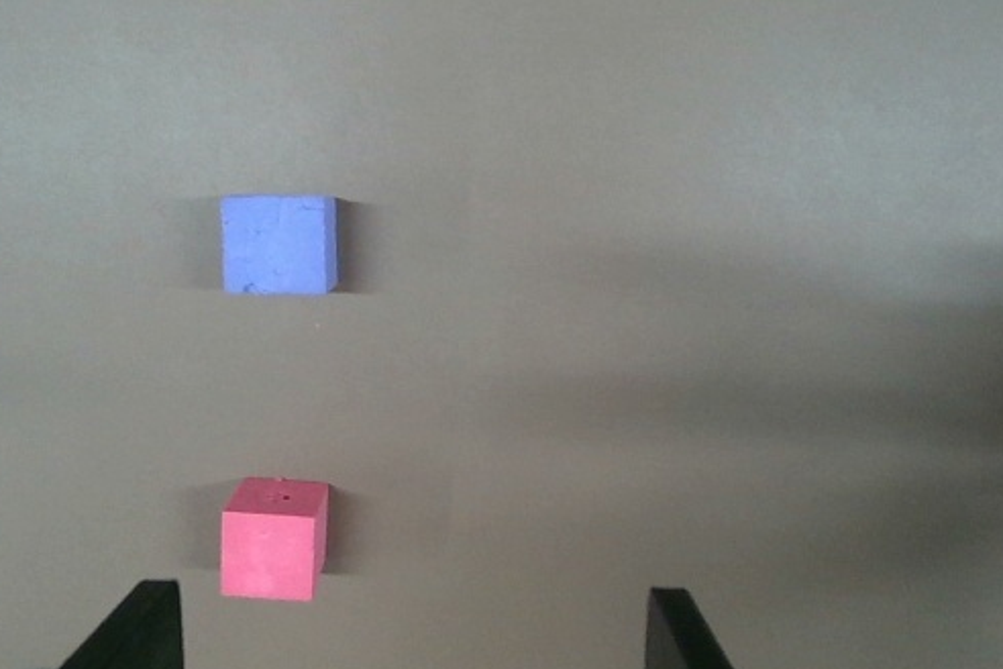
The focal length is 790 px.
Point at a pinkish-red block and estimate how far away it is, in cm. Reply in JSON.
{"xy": [276, 517], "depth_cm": 50.8}
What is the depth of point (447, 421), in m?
0.559
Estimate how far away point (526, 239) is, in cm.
53.8
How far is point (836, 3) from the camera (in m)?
0.517
